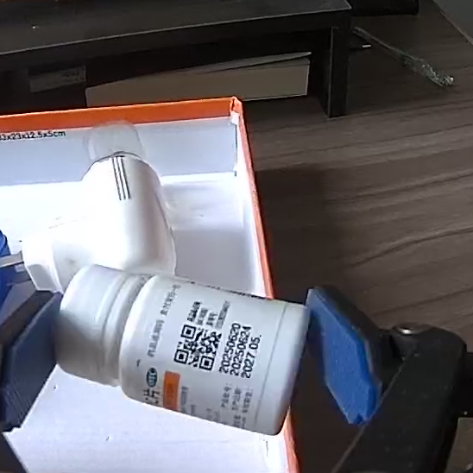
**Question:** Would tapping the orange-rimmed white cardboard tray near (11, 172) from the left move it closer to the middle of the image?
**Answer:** yes

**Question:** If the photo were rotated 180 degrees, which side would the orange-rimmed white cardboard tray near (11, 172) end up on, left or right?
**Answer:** right

